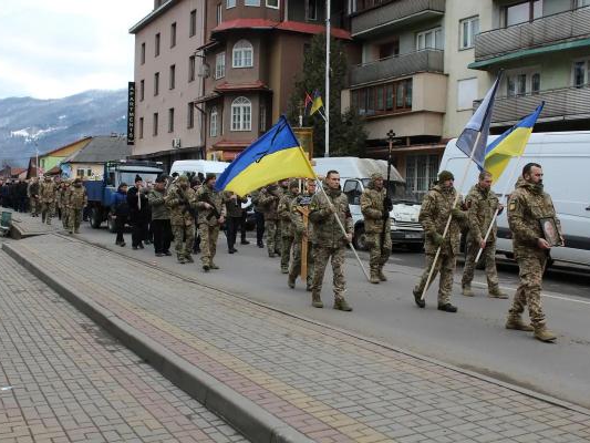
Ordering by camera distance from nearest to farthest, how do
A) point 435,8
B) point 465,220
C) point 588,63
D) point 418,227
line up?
1. point 465,220
2. point 418,227
3. point 588,63
4. point 435,8

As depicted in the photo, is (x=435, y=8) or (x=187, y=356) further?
(x=435, y=8)

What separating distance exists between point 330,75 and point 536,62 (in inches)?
397

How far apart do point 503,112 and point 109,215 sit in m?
16.0

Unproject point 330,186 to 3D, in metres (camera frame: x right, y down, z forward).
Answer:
(0.49, -0.48, 9.21)

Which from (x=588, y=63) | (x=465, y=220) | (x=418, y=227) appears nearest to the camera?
(x=465, y=220)

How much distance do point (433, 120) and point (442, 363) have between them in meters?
25.5

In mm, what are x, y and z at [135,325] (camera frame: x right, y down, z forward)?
(-1748, 1135, 7280)

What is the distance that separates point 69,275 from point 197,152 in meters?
32.0

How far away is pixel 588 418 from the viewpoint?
4.59 meters

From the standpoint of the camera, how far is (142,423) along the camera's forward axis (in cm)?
470

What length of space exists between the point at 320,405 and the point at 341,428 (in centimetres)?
45

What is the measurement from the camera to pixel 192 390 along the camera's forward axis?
5306 millimetres

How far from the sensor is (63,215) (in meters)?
23.4

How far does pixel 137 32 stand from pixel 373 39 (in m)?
26.0

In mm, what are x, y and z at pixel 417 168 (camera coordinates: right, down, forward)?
(5738, -2457, 31272)

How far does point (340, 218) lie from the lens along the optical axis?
9.12m

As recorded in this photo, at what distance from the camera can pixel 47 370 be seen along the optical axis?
5.96m

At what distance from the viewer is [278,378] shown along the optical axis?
212 inches

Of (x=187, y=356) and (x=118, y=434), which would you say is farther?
(x=187, y=356)

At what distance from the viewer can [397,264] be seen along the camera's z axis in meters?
15.0

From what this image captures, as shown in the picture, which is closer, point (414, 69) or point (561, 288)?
point (561, 288)

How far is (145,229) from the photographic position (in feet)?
59.4
